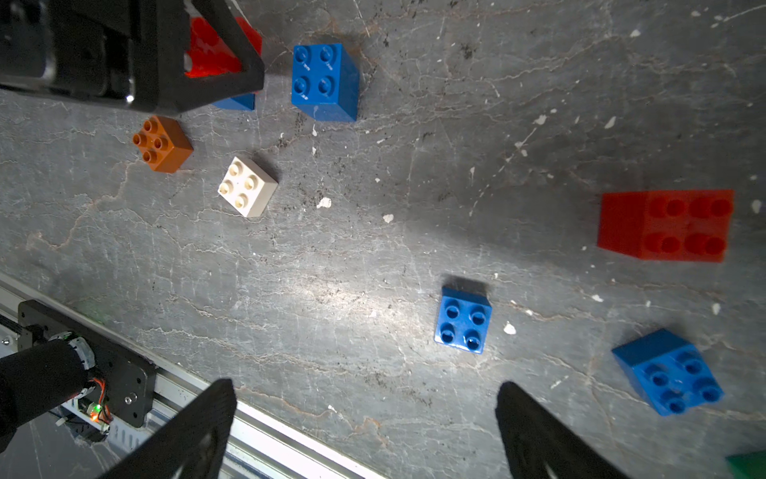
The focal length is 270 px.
is the square blue brick seen at (463, 319) on the left or right of the robot's hand in this shot?
(A) left (B) right
=> B
Tell me if the white brick seen at (247, 187) is up or down from the square blue brick seen at (463, 319) in this photo.
(A) up (B) down
=> A
With the white brick seen at (247, 187) as the goal, is the required motion of the square blue brick seen at (463, 319) to the left or to the right in the image?
(A) left (B) right
=> A
Suppose the gripper extends 2 inches forward. Do the fingertips end up beyond the point level with the square blue brick seen at (463, 319)?
(A) Yes (B) No
=> B
